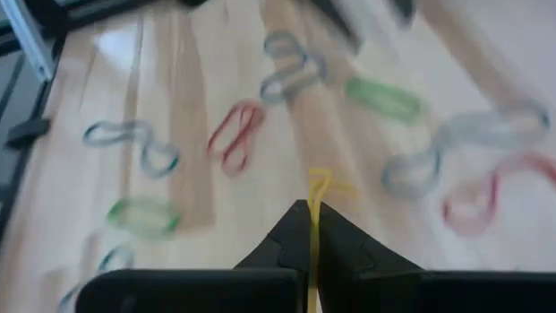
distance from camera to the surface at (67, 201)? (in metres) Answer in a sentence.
The surface at (67, 201) has a depth from the camera of 0.310 m.
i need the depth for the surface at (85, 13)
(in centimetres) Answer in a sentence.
The camera sees the surface at (85, 13) at a depth of 47.9 cm.
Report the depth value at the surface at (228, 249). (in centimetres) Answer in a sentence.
The distance between the lens and the surface at (228, 249) is 24.4 cm.
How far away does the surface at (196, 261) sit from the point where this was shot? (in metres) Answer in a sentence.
The surface at (196, 261) lies at roughly 0.246 m from the camera.
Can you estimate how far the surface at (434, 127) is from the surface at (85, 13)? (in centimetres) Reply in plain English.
Straight-line distance, the surface at (85, 13) to the surface at (434, 127): 54.5 cm.
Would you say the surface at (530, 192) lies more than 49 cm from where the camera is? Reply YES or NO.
NO
